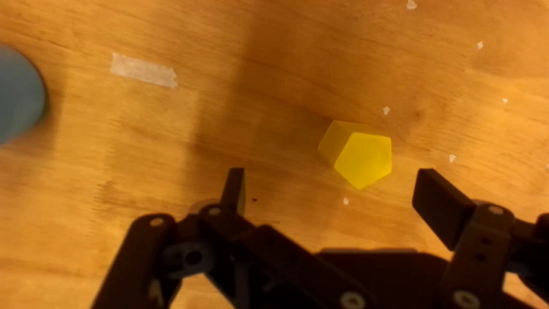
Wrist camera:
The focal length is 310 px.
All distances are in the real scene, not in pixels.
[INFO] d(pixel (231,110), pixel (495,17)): 8 inches
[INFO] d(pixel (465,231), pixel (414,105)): 7 inches
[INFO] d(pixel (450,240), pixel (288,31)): 6 inches
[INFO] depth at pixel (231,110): 9 inches
